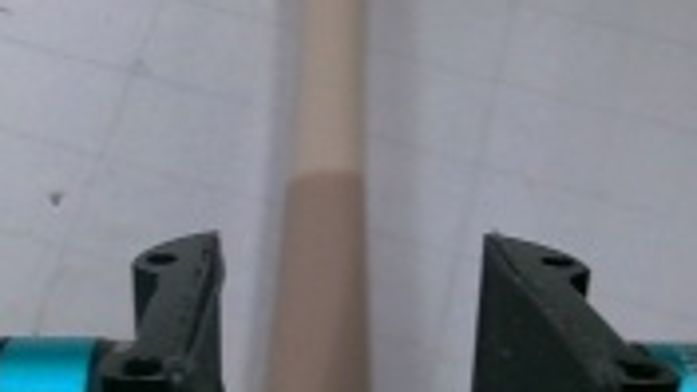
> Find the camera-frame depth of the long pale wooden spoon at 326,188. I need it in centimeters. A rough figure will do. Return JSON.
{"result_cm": 17}
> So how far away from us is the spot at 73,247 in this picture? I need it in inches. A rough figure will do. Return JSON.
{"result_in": 6}
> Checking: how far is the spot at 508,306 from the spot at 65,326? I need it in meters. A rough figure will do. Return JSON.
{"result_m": 0.09}
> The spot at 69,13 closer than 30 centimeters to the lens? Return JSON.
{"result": true}
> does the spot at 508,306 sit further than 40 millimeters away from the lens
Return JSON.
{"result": true}
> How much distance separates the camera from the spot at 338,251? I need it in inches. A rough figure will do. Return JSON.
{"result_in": 6}
